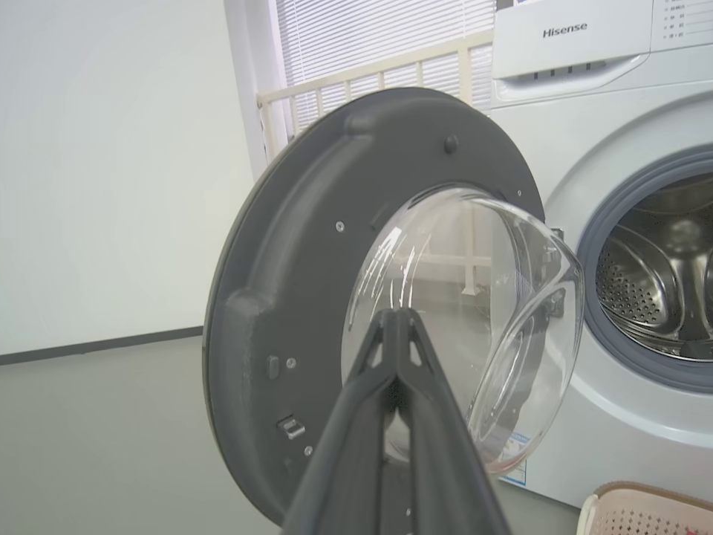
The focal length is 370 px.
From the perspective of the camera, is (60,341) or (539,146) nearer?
(539,146)

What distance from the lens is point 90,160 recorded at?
3.788 ft

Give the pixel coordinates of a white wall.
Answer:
(70,186)

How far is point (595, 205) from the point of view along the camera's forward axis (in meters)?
0.464

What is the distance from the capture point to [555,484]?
60.4cm

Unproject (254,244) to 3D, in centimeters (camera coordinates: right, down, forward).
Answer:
(-6.5, -1.5, 24.2)

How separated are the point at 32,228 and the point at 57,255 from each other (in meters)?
0.098

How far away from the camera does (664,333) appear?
719 millimetres

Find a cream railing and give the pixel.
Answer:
[366,70]

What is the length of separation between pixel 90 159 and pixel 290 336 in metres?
1.244

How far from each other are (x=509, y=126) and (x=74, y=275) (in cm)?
128.6

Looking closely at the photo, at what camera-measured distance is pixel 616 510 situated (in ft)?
1.630

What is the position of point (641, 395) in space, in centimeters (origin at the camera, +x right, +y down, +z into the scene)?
(42.5, 19.3, 49.4)

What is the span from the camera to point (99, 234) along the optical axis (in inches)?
46.93

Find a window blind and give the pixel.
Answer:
(381, 30)

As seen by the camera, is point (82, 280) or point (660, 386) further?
point (82, 280)

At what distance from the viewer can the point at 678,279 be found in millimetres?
690

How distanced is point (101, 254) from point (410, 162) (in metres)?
1.242

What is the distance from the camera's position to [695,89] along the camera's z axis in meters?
0.349

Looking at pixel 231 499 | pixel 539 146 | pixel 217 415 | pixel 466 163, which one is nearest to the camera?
pixel 217 415
